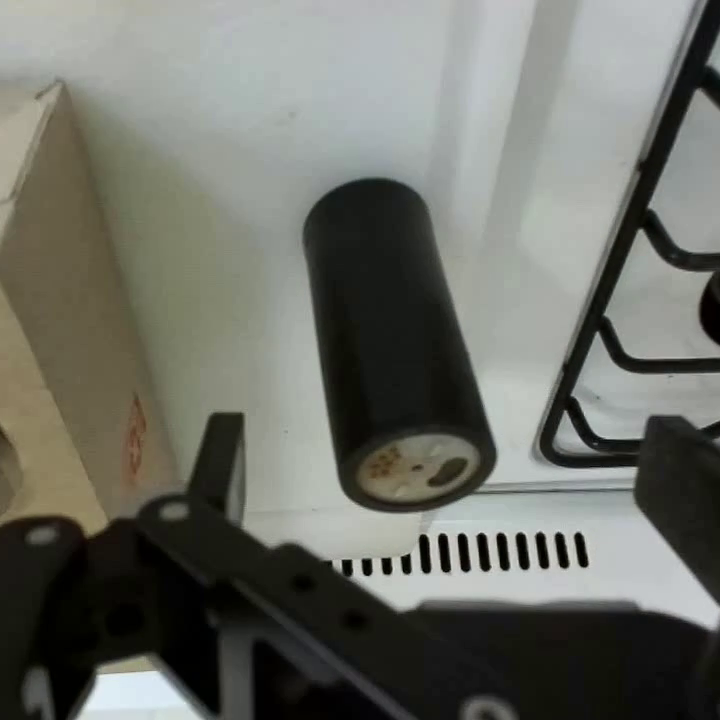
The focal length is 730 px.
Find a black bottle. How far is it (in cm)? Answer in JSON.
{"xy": [391, 339], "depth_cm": 17.8}
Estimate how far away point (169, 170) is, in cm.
21.1
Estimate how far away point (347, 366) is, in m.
0.181
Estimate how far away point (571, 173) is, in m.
0.265
